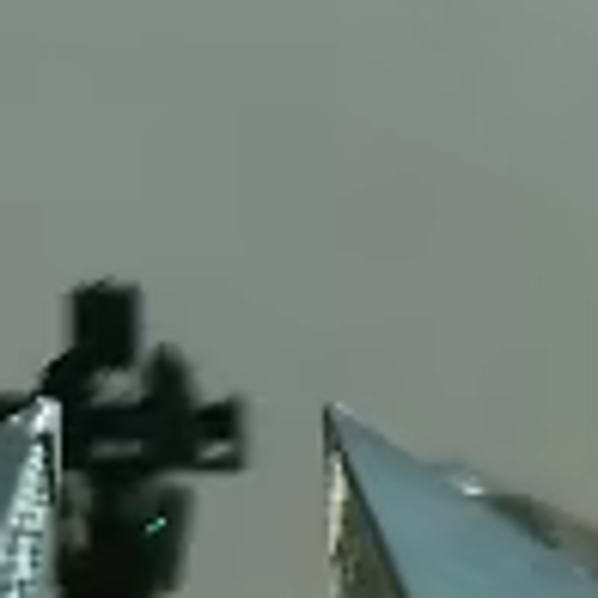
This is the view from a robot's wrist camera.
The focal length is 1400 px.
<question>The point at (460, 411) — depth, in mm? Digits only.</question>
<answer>437</answer>
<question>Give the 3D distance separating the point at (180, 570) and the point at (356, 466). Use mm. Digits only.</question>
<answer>278</answer>
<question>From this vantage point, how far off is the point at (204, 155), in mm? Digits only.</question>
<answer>427</answer>
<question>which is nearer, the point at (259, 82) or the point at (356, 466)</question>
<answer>point at (356, 466)</answer>
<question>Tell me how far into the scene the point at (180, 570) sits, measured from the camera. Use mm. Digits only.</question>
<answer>416</answer>
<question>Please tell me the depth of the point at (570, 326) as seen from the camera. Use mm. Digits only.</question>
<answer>444</answer>
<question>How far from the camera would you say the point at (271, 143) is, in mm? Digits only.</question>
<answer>431</answer>
